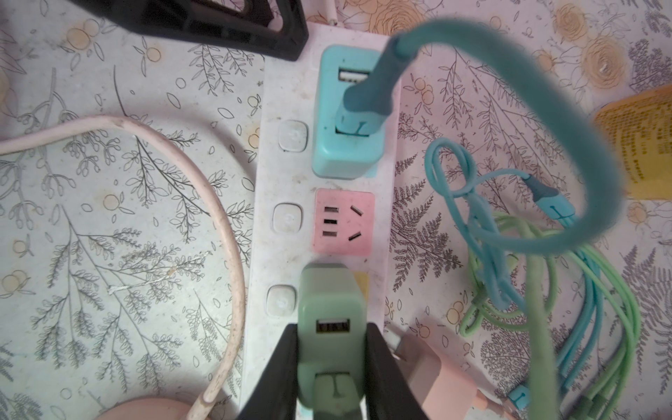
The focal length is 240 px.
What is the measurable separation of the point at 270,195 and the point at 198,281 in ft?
0.25

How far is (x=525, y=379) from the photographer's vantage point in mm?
181

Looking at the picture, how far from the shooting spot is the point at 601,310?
181 millimetres

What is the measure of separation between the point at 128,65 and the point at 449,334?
273 millimetres

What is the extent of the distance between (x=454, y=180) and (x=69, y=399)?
0.921ft

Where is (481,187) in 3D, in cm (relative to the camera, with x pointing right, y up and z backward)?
(11.2, 1.2, -17.6)

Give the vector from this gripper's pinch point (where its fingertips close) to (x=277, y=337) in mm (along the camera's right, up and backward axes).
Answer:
(-28, -17, -33)

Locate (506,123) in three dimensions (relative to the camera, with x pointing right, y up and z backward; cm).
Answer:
(13.2, 5.8, -17.8)

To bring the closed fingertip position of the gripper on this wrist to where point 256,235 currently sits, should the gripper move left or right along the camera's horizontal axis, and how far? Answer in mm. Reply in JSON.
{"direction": "left", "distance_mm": 39}

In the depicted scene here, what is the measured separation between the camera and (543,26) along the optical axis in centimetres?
18.2

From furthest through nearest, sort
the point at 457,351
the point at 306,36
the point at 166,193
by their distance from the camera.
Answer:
1. the point at 457,351
2. the point at 166,193
3. the point at 306,36

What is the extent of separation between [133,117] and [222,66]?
0.204ft

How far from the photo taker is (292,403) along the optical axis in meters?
0.08

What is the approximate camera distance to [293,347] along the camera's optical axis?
0.264 ft

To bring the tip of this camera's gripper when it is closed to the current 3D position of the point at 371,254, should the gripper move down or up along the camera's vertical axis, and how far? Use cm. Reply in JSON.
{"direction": "up", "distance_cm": 2.4}

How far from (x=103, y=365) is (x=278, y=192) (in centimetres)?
15.0

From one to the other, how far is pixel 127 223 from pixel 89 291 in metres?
0.04

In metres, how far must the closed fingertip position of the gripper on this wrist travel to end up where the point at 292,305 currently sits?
0.04

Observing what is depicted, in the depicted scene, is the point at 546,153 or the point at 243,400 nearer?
the point at 243,400

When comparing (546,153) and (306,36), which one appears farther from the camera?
(546,153)

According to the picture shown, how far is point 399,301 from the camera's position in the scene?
16.8 centimetres

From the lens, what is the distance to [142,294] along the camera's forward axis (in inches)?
5.79

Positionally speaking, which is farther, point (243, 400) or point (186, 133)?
point (186, 133)

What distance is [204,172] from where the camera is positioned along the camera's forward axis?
0.15m

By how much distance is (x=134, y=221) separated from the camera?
0.480 feet

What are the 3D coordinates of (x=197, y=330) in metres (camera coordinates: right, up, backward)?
(-0.086, -0.076, -0.151)

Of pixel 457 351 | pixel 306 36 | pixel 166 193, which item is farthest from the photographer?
pixel 457 351
